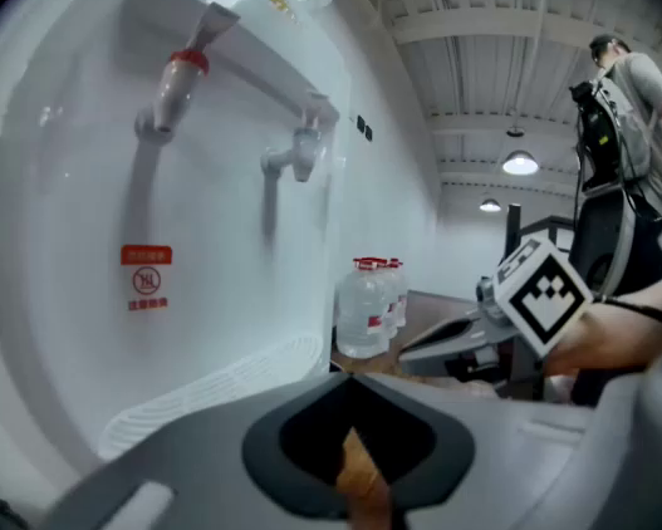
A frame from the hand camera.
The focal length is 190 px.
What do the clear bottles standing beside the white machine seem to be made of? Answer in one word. Plastic
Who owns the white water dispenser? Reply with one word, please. Unknown
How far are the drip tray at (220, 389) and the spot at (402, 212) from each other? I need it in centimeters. It's about 197cm.
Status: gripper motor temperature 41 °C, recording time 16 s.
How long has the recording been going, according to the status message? 16 seconds
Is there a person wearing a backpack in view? Yes, a person on the right is wearing a backpack.
